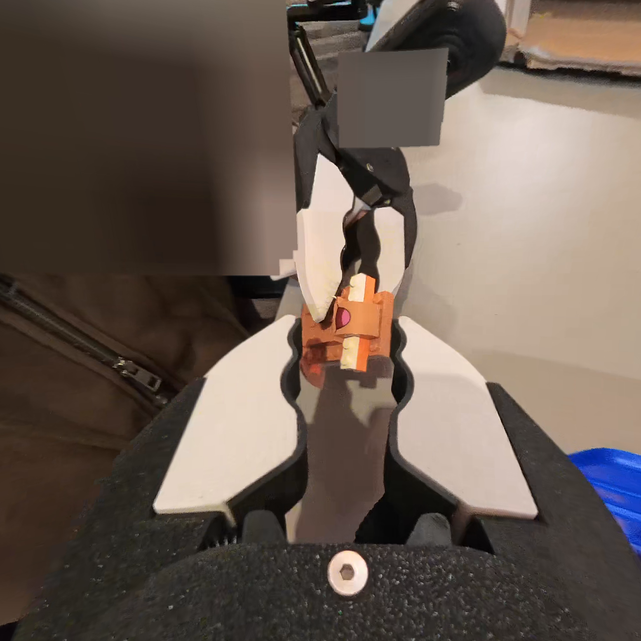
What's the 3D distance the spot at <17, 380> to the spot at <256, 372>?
17.0 centimeters.
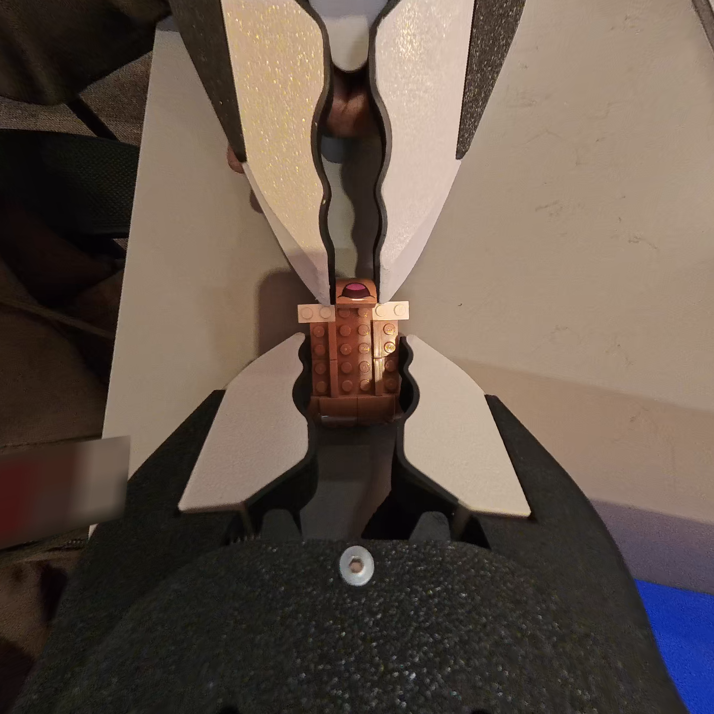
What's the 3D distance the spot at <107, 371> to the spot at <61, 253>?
10.8 centimeters.
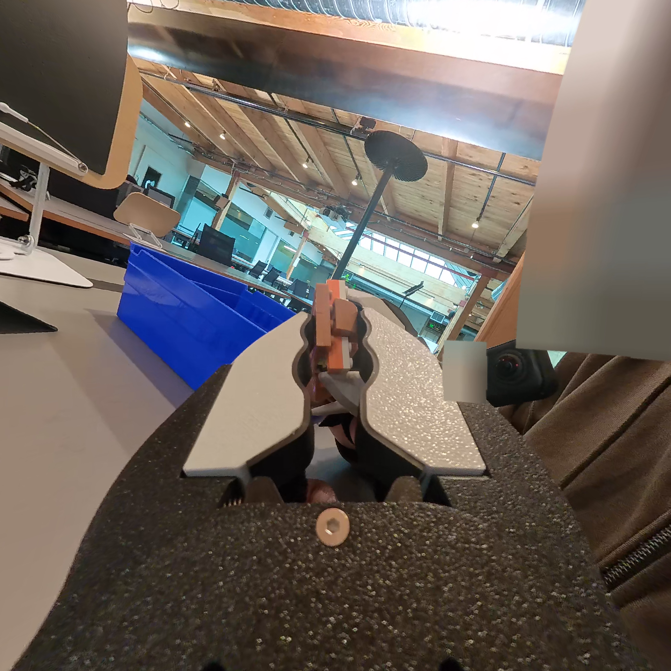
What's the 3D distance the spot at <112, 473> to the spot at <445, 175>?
462.5 centimeters.
